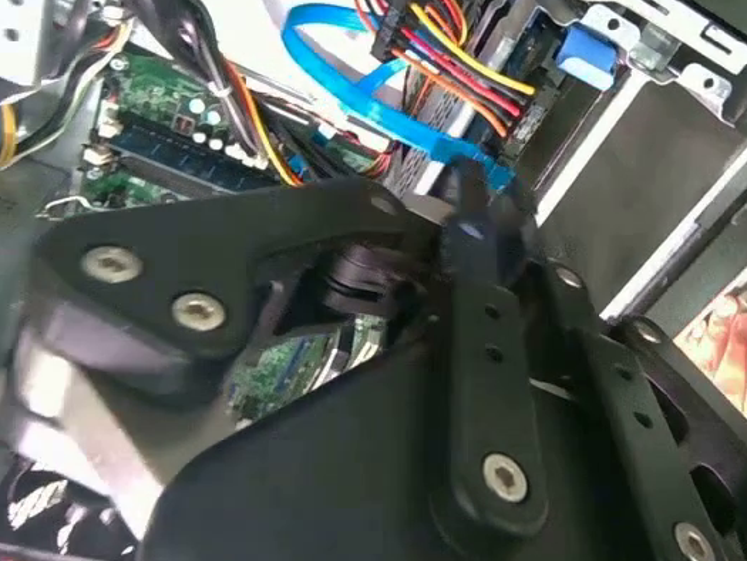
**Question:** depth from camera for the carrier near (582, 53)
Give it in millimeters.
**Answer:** 161 mm

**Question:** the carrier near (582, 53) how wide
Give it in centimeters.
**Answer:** 1.8 cm

